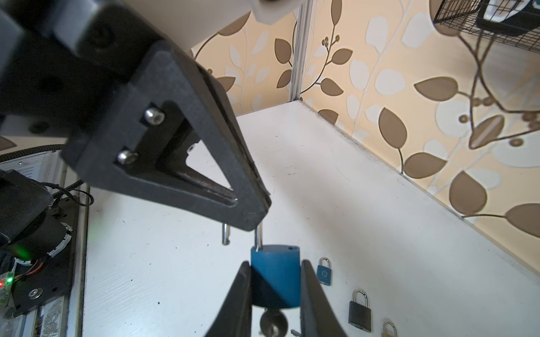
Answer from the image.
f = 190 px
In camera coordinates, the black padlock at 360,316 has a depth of 29.4 centimeters.
